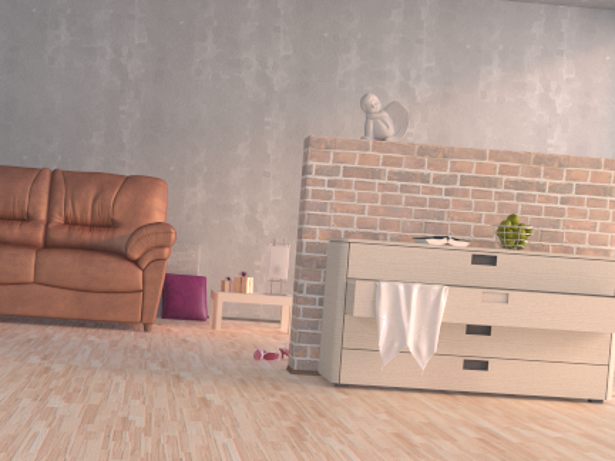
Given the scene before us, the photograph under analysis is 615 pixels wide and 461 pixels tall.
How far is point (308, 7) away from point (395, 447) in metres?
6.05

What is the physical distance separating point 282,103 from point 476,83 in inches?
56.6

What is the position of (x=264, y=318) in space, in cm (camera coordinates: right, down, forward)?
(-32, 64, 922)

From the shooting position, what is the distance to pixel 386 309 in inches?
195

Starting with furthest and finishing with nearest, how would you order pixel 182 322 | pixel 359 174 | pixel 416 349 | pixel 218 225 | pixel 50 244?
pixel 218 225
pixel 182 322
pixel 50 244
pixel 359 174
pixel 416 349

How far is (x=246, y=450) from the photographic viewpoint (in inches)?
134

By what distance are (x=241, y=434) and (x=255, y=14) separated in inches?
235

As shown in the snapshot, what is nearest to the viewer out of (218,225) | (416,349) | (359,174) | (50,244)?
(416,349)

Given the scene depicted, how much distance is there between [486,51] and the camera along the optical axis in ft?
31.0

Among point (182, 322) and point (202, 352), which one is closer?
point (202, 352)

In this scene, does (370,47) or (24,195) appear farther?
(370,47)

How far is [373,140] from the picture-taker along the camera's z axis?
5627mm

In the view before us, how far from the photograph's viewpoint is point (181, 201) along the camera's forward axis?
9155 mm

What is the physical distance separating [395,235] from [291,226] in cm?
366

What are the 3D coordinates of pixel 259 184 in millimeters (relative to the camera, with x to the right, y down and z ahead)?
(-349, -334, 9229)

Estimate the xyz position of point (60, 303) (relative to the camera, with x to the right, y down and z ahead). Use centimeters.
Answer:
(-145, 43, 733)

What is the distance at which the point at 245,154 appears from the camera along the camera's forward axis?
921cm

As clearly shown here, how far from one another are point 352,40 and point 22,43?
7.80 ft

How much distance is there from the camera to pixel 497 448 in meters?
3.79

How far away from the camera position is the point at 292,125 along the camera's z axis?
30.4 feet

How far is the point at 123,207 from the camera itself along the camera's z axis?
8.08 meters

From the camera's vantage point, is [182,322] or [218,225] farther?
[218,225]

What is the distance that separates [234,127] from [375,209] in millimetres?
3733
